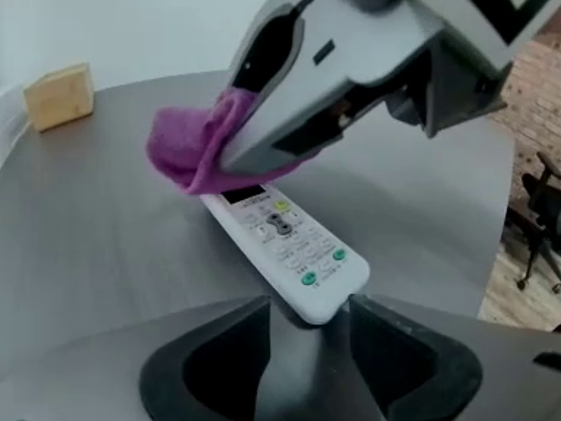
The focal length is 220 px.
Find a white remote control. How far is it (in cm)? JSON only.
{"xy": [306, 263], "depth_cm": 10.0}
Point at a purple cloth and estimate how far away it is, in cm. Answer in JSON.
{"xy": [186, 143], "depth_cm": 12.6}
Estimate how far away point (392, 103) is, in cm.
12.3
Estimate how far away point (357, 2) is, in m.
0.07
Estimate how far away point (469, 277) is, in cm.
13.6
